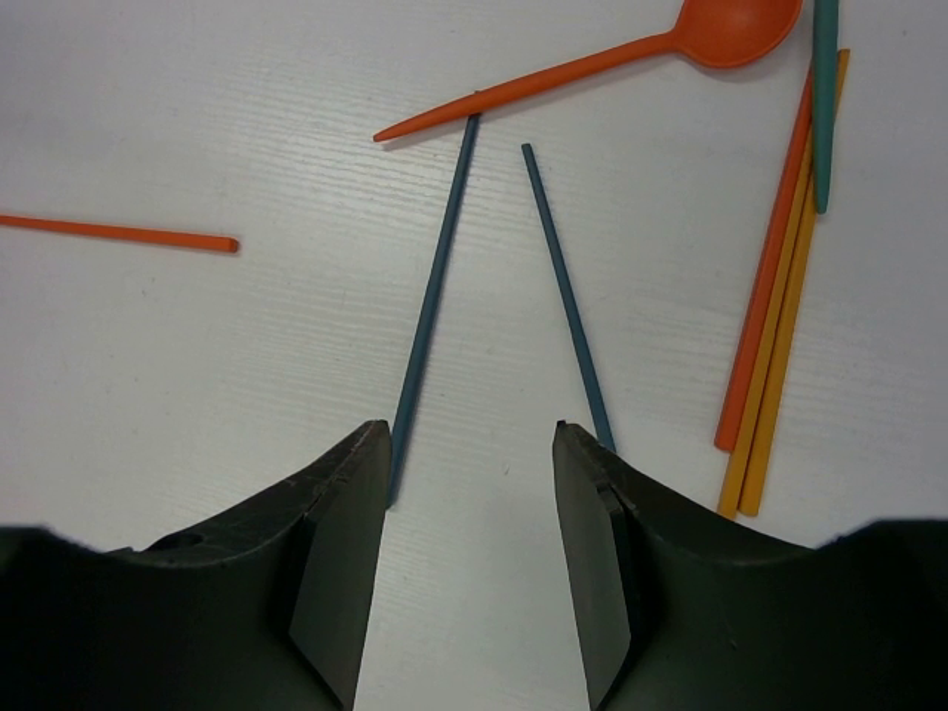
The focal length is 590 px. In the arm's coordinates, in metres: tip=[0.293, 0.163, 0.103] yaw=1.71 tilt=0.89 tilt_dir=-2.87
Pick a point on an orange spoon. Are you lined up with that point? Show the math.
Orange spoon: at (719, 33)
Going straight down, the gripper lands at: (512, 406)
Offset right in the image ≈ 0.083 m
Offset up in the image ≈ 0.146 m
Image right, in the arm's axes = (cos(yaw), sin(yaw)) = (cos(1.71), sin(1.71)) = (-0.139, 0.990)
Image up, in the arm's axes = (-sin(yaw), cos(yaw)) = (-0.990, -0.139)
Move = offset right × image right + offset up × image up = 0.083 × (-0.139, 0.990) + 0.146 × (-0.990, -0.139) = (-0.156, 0.062) m
Target = tip + move = (0.293, 0.163) + (-0.156, 0.062) = (0.137, 0.225) m
Distance to move = √((-0.156)² + 0.062²) = 0.168 m
Lined up (within 0.02 m)? 0.168 ≥ 0.02, so no
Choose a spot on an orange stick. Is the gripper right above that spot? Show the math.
Orange stick: at (732, 408)
Going straight down, the gripper lands at: (512, 406)
Offset right in the image ≈ 0.088 m
Offset up in the image ≈ 0.000 m
Image right, in the arm's axes = (cos(yaw), sin(yaw)) = (cos(1.71), sin(1.71)) = (-0.139, 0.990)
Image up, in the arm's axes = (-sin(yaw), cos(yaw)) = (-0.990, -0.139)
Move = offset right × image right + offset up × image up = 0.088 × (-0.139, 0.990) + 0.000 × (-0.990, -0.139) = (-0.012, 0.087) m
Target = tip + move = (0.293, 0.163) + (-0.012, 0.087) = (0.281, 0.250) m
Distance to move = √((-0.012)² + 0.087²) = 0.088 m
Lined up (within 0.02 m)? 0.088 ≥ 0.02, so no
